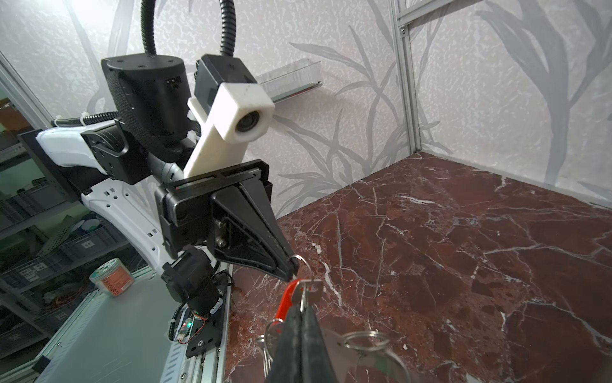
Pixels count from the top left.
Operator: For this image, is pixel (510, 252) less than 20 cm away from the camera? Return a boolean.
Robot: false
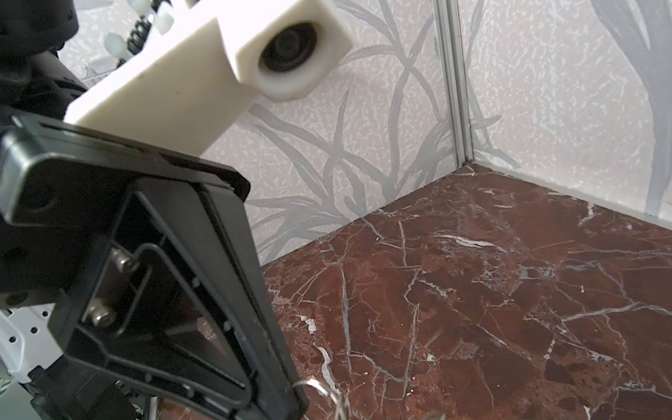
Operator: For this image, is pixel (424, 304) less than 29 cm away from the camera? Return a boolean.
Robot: false
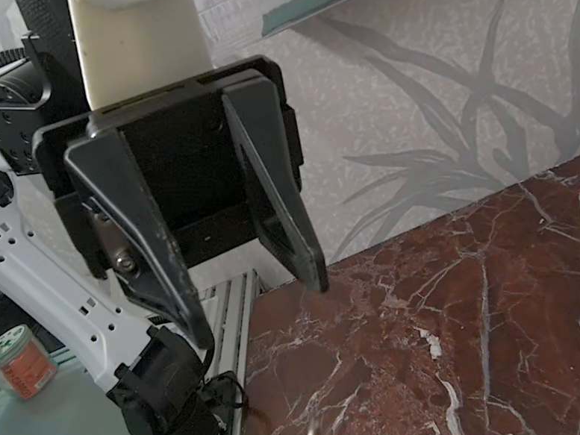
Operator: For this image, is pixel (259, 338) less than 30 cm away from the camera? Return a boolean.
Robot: false
